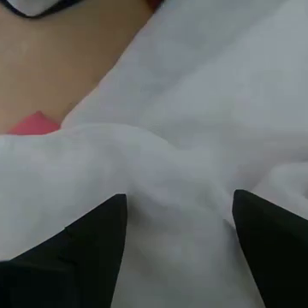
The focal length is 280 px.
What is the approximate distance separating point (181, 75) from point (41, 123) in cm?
9.2

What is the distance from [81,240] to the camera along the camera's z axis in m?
0.065

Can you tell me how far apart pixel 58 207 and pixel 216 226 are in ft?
0.229

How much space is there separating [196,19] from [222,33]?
0.65 inches

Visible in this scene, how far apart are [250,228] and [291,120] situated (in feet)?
0.273

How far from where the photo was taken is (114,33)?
197 mm

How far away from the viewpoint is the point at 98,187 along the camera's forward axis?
123 mm

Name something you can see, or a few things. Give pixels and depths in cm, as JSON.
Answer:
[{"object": "orange-red sock", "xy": [34, 127], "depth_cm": 17.1}, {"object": "white garment", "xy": [179, 231], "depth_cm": 12.2}]

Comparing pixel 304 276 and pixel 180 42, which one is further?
pixel 180 42

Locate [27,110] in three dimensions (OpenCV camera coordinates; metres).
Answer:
(-0.079, -0.027, 0.173)

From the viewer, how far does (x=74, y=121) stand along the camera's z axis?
0.463ft

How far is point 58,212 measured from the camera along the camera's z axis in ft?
0.399

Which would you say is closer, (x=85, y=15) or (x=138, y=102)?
(x=138, y=102)

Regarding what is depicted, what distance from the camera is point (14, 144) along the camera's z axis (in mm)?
128

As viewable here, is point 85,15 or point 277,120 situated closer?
point 277,120

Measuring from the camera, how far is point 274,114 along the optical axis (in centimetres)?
14.6

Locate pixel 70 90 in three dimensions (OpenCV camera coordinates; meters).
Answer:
(-0.055, -0.042, 0.184)

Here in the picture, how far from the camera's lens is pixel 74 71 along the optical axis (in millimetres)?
187
